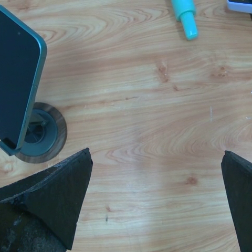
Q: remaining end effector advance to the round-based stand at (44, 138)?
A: 120 millimeters
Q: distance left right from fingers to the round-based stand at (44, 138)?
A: left by 169 millimeters
